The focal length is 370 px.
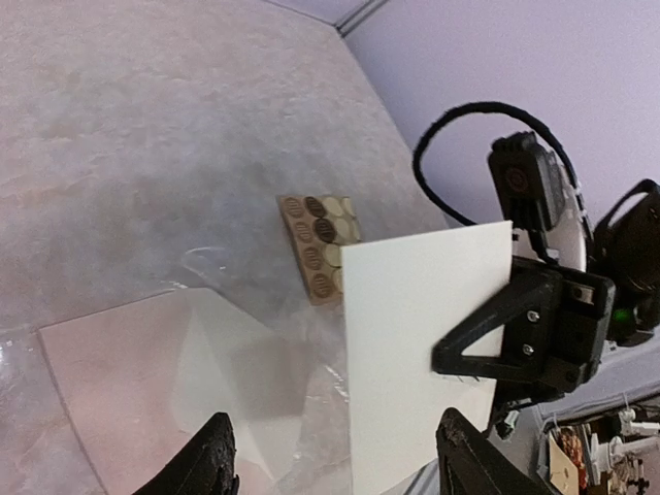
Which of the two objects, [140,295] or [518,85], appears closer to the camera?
[140,295]

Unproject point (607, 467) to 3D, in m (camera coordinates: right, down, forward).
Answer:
(1.011, 0.802, 0.885)

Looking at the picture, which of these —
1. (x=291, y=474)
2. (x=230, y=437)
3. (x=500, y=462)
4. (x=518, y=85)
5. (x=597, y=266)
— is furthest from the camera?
(x=518, y=85)

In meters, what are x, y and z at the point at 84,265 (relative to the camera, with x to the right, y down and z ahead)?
(-0.161, 0.011, 0.201)

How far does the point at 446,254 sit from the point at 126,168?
237 millimetres

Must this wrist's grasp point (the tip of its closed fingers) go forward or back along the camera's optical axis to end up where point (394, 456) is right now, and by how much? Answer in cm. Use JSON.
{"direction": "forward", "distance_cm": 7.4}

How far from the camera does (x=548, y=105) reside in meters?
0.559

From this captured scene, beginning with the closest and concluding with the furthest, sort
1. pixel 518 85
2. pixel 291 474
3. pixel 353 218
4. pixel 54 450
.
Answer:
pixel 54 450
pixel 291 474
pixel 353 218
pixel 518 85

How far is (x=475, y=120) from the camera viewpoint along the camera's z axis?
647 mm

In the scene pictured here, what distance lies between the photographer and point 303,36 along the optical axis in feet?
1.836

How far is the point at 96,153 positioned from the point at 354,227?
0.284m

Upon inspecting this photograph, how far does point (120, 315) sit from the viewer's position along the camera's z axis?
20.7 cm

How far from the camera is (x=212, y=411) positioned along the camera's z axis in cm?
22.7

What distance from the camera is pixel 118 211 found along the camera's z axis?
0.232 meters

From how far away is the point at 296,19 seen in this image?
0.572m

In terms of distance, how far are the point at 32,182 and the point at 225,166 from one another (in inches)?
6.88

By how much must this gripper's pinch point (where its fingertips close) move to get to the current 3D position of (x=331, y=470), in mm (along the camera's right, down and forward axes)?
(-1, 139, 177)

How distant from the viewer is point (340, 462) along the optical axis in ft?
0.927

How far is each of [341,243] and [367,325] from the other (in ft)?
0.814

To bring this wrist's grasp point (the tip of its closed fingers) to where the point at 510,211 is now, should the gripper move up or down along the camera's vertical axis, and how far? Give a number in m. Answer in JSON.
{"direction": "up", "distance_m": 0.071}

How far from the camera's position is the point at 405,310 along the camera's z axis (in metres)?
0.151

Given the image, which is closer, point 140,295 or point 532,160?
point 532,160

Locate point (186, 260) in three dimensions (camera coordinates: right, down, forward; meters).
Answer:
(-0.109, 0.009, 0.260)

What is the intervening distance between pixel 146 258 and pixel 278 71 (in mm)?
337

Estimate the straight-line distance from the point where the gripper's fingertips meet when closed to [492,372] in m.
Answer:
0.121

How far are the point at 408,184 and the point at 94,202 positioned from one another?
49.1 centimetres

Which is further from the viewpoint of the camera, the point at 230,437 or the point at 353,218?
the point at 353,218
